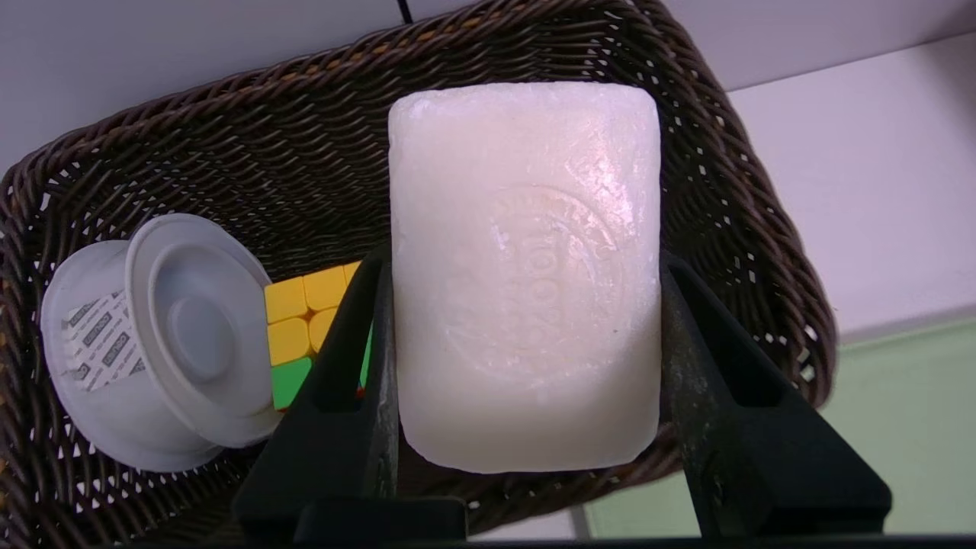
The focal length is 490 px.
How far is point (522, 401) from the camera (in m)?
0.110
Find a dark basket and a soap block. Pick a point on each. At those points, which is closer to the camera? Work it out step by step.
Dark basket: pixel (732, 190), depth ~ 18.0 cm
Soap block: pixel (526, 281), depth ~ 10.8 cm
Depths: 10.8 < 18.0
Answer: soap block
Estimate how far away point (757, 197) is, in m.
0.176
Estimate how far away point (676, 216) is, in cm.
21.6
